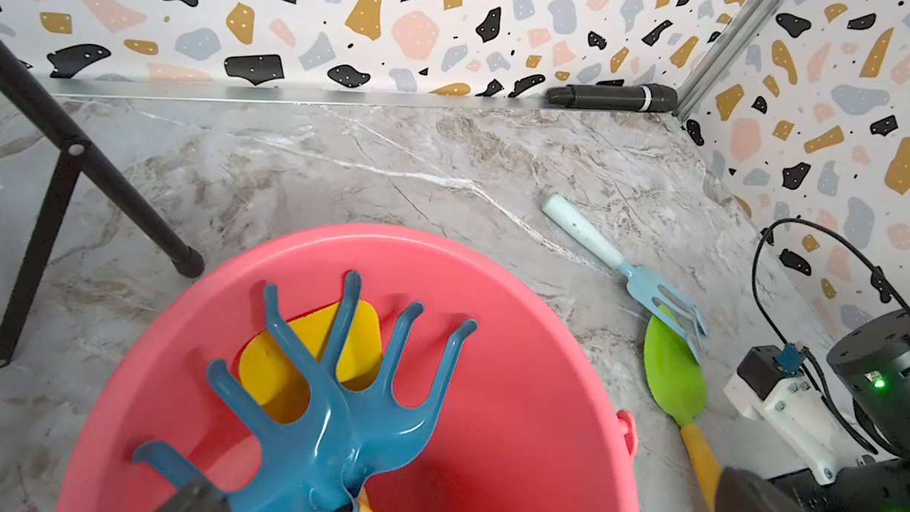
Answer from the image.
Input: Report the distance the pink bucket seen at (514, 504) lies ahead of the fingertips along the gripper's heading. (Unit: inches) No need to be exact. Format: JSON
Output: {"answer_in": 5}
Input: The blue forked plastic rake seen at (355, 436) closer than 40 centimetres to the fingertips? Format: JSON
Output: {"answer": true}
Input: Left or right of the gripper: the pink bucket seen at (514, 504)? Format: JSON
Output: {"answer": "right"}
